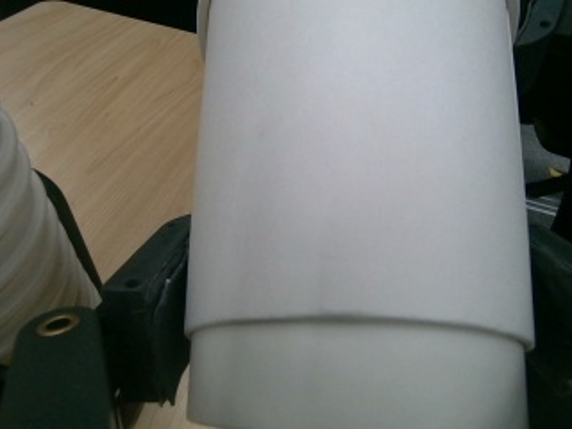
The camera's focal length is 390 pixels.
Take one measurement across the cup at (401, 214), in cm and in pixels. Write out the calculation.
True size ~ 6.2 cm
Edge pixels: (193, 214), (526, 214)
Apparent size = 526 - 193 = 333 px
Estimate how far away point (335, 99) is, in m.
0.064
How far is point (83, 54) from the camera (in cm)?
43.8
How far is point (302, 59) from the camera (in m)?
0.067
